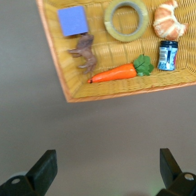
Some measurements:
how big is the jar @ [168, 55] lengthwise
0.077 meters or so.
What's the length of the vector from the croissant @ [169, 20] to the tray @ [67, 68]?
roughly 0.291 meters
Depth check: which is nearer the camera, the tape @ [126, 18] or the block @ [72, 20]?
Going with the block.
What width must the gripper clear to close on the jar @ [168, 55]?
I'd put it at 0.042 meters.
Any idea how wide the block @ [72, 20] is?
I'd say 0.064 meters.
